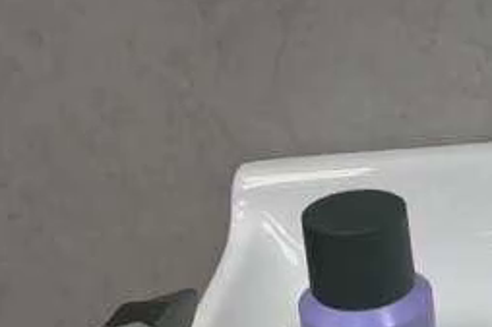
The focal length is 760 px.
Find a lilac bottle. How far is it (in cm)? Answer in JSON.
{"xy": [365, 310], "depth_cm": 23.3}
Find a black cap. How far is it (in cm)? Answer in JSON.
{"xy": [357, 233], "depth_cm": 22.8}
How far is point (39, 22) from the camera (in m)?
0.441
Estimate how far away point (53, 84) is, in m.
0.454
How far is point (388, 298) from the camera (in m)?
0.234
